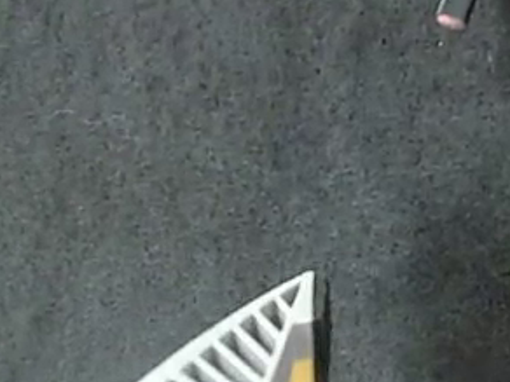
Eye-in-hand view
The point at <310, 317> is 34 mm above the table.
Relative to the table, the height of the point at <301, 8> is 0 mm.
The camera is 141 mm above the table.
